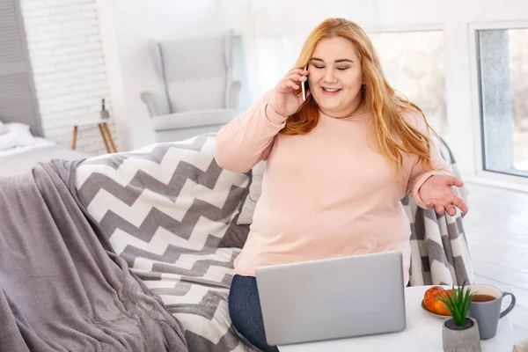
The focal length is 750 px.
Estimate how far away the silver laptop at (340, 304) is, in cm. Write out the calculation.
Opposite edges: (260, 307), (404, 290)
Actual size: about 29.9 cm
Apparent size = sqrt((404 - 260)^2 + (307 - 290)^2) = 145 px
Depth = focal length * actual size / apparent size = 750 * 29.9 / 145 = 154.7 cm
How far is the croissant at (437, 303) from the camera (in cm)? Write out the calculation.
Opposite edges: (437, 285), (437, 315)
Actual size: about 6.2 cm
Apparent size = 315 - 285 = 30 px
Depth = focal length * actual size / apparent size = 750 * 6.2 / 30 = 155.0 cm
